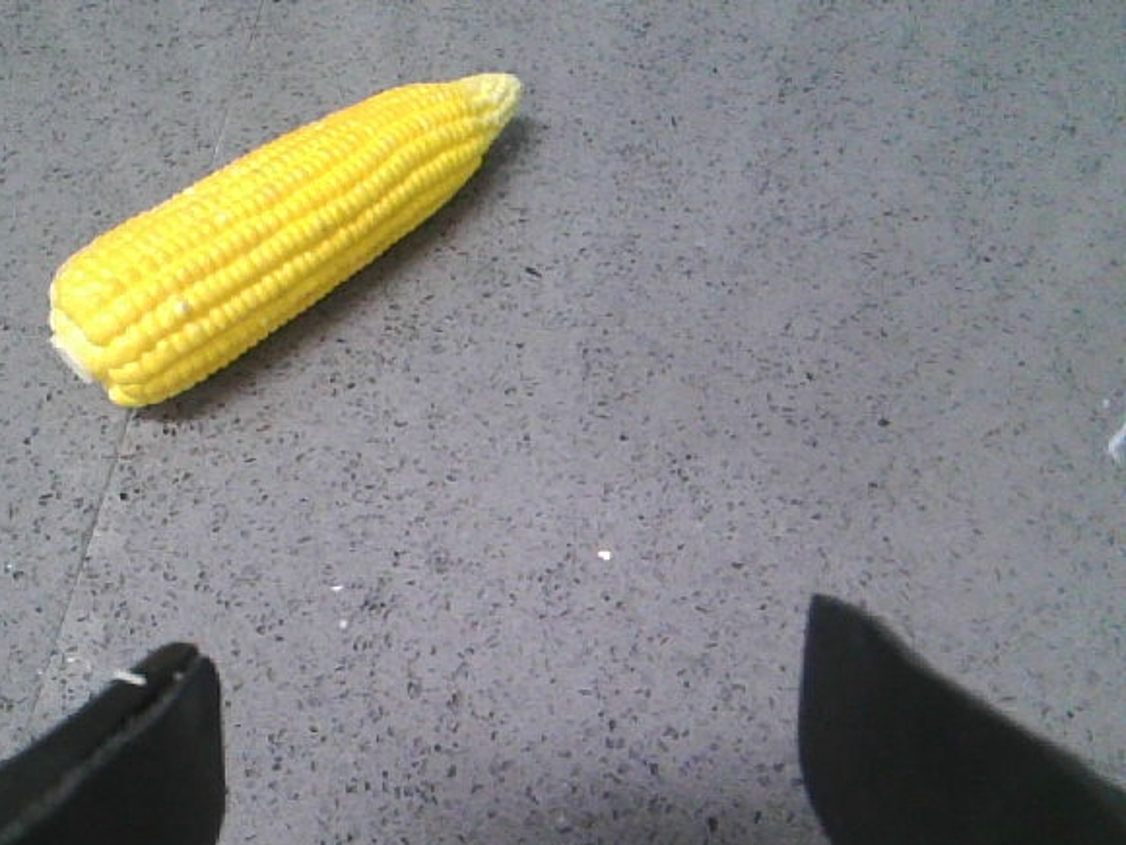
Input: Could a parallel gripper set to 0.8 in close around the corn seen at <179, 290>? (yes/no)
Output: No.
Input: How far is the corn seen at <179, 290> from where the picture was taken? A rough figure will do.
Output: Around 27 cm.
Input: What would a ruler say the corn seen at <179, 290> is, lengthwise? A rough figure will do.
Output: Around 18 cm.
